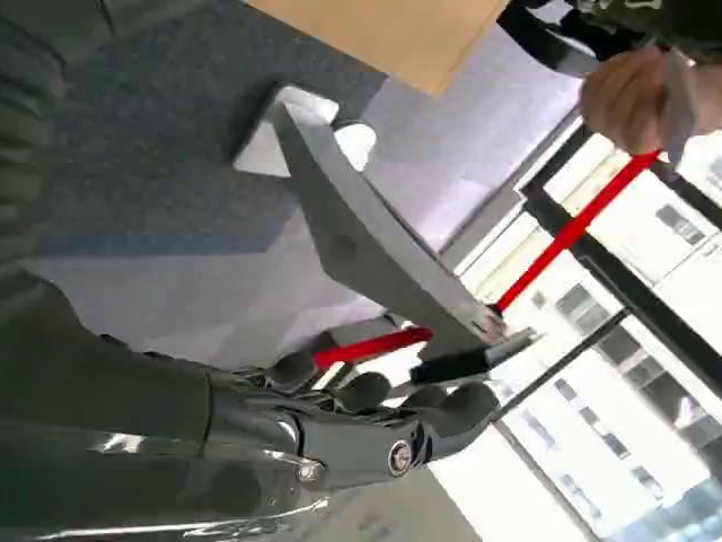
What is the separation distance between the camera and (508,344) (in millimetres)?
1155

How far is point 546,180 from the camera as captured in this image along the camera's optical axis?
3338mm

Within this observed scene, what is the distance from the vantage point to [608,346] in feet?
10.216

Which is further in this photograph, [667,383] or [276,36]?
[667,383]

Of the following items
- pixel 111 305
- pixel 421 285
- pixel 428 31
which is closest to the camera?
pixel 428 31

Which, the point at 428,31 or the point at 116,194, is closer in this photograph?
the point at 428,31

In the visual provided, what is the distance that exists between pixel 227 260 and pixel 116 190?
2.160ft

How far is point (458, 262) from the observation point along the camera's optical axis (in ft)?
11.496

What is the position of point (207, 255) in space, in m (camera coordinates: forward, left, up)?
(1.920, 0.603, 0.059)

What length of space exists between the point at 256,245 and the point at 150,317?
53.1 cm

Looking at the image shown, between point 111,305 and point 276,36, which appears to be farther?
point 111,305

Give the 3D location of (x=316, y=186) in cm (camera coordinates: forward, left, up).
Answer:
(140.2, 12.7, 24.0)

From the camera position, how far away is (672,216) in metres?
2.847

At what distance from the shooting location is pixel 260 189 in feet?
5.853

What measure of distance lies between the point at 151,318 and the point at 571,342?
260.3 centimetres

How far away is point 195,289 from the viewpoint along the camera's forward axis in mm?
2057

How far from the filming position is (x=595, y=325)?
3.162m

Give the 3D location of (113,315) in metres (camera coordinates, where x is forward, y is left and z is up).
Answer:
(1.875, 0.950, -0.171)

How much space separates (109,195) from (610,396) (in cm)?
305.6

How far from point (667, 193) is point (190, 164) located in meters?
2.720

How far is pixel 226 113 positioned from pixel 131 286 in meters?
0.781

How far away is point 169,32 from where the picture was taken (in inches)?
43.88

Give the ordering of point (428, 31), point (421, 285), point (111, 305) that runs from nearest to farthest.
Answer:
point (428, 31) → point (421, 285) → point (111, 305)
